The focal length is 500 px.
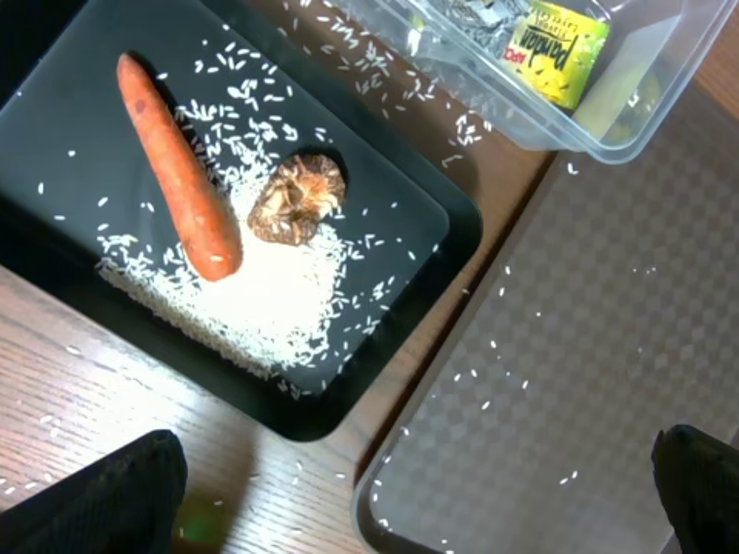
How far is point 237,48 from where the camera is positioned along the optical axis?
30.7 cm

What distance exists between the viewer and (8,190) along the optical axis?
0.307 metres

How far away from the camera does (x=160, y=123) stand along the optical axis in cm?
29.1

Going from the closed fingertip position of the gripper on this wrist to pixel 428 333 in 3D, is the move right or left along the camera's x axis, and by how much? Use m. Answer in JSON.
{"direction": "right", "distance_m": 0.034}

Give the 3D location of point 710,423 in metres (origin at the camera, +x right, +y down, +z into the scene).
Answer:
(0.291, 0.126, 0.396)

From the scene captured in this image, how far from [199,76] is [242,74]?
0.025 meters

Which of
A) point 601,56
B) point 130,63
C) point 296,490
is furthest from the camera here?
point 296,490

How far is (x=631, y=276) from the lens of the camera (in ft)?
1.196

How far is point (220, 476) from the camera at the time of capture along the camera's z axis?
0.355 meters

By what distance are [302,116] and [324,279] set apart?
0.104 metres

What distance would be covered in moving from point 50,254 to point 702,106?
451mm

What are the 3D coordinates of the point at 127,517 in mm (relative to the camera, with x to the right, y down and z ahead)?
(-38, 38, 83)

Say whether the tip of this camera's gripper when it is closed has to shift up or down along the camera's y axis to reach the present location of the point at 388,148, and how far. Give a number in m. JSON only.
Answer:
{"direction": "up", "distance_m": 0.116}

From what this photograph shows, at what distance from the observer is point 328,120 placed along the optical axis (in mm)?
320

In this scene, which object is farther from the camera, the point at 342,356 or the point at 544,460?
the point at 544,460

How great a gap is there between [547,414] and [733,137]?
0.257 metres

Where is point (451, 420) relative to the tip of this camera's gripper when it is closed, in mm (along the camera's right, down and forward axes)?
(52, 73, 271)

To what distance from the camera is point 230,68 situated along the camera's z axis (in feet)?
1.012

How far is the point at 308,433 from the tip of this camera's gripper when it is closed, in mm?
236

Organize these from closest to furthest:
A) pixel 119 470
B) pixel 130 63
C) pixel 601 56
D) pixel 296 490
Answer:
pixel 119 470 < pixel 130 63 < pixel 601 56 < pixel 296 490

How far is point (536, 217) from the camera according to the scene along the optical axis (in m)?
0.347

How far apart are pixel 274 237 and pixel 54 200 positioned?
5.08 inches

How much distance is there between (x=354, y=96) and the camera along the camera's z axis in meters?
0.305

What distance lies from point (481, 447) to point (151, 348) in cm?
23.8

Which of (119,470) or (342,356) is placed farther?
(342,356)

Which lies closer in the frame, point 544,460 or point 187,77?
point 187,77

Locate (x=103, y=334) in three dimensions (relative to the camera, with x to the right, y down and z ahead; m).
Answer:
(-0.164, 0.036, 0.329)
